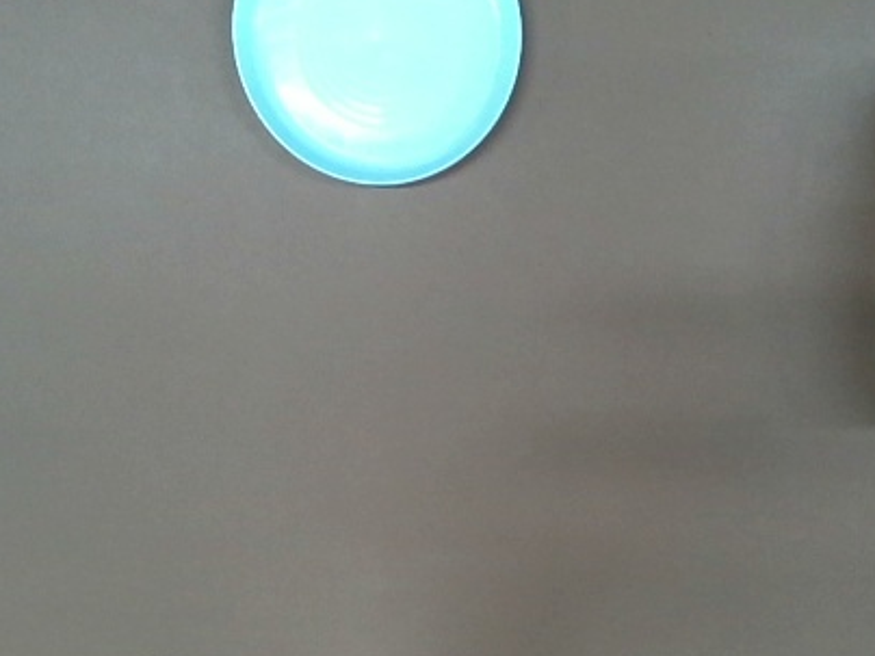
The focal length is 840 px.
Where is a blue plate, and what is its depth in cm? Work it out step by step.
Location: (375, 3)
Edges: (232, 32), (520, 32)
Apparent span = 520 - 232 = 288 px
True span: about 18.5 cm
Depth = focal length * true span / apparent span = 840 * 18.5 / 288 = 54.0 cm
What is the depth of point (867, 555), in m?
0.646
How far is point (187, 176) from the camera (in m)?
0.571
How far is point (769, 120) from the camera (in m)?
0.570
